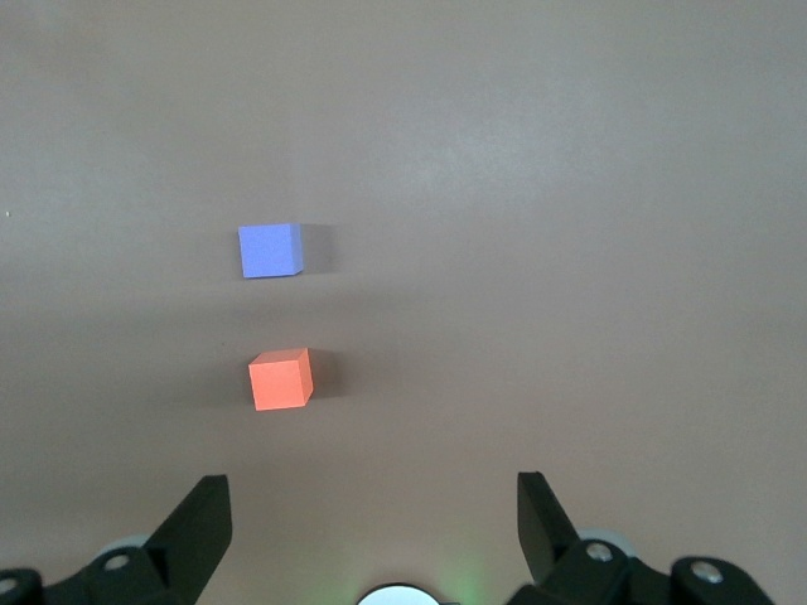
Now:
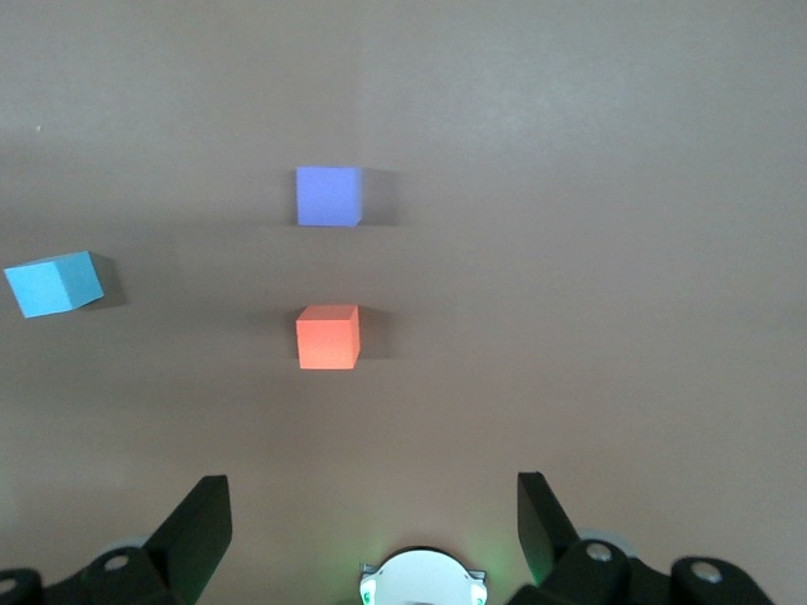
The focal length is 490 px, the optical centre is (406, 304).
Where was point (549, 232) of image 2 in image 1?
[473, 265]
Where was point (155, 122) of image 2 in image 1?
[113, 200]
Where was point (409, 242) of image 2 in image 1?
[349, 285]
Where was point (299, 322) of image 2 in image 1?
[251, 366]
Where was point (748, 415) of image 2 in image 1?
[681, 415]
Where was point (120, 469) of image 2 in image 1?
[89, 535]
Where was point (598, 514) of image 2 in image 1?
hidden
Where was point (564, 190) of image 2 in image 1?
[481, 227]
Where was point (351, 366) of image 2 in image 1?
[304, 403]
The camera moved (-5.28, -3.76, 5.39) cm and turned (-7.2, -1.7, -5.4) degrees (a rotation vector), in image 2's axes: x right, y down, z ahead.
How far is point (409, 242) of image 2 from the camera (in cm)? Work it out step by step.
In image 1: (349, 285)
Lens distortion: small
Corrected for the turn = (349, 285) rotated by (7.2, 1.7, 5.4) degrees = (368, 218)
Shift in x = 368 - 409 = -41 px
Pixels from centre = 368 - 406 = -38 px
Depth = (focal length × move right - pixels from centre × move ahead) / shift = (490 × (-5.28) - (-38) × 5.39) / (-41) = (-2587.2 - (-204.82)) / (-41) = -2382.38 / (-41) = 58.1 cm
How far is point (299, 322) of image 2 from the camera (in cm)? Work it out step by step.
In image 1: (251, 366)
Lens distortion: small
Corrected for the turn = (251, 366) rotated by (7.2, 1.7, 5.4) degrees = (266, 290)
Shift in x = 266 - 299 = -33 px
Pixels from centre = 266 - 406 = -140 px
Depth = (focal length × move right - pixels from centre × move ahead) / shift = (490 × (-5.28) - (-140) × 5.39) / (-33) = (-2587.2 - (-754.6)) / (-33) = -1832.6 / (-33) = 55.5 cm
